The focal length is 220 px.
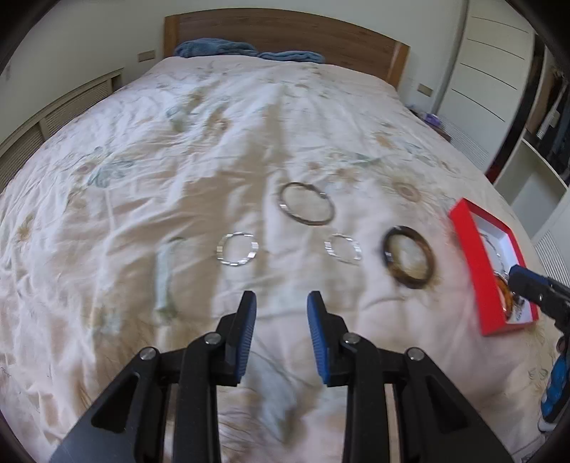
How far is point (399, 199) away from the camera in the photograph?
0.28 meters

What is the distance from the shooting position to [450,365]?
144mm

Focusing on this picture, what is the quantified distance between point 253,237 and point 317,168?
0.15 meters

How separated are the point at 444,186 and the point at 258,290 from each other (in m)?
0.40

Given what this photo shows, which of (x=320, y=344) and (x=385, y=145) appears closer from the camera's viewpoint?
(x=320, y=344)

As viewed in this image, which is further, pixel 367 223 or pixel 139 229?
pixel 367 223

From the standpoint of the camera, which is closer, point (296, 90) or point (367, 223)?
point (367, 223)

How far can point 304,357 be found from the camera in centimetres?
14.8

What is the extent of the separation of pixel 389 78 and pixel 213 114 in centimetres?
164.8

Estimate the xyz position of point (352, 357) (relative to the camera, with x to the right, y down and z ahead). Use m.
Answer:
(0.025, 0.042, 0.068)

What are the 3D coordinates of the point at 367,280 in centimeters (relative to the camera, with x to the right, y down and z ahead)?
(8.3, 4.0, 20.0)

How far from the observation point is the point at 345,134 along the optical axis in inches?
15.93

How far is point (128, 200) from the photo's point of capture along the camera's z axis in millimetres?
196

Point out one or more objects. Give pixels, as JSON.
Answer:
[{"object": "large metal bangle", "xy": [281, 206]}, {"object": "wooden headboard", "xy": [285, 32]}, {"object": "white wardrobe", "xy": [491, 71]}, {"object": "red box", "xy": [476, 259]}, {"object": "dark tortoiseshell bangle", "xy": [388, 258]}]

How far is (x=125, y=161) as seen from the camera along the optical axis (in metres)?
0.24

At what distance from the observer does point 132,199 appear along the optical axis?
0.646 ft

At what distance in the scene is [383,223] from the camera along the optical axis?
24.0 cm

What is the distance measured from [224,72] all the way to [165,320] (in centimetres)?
105.0
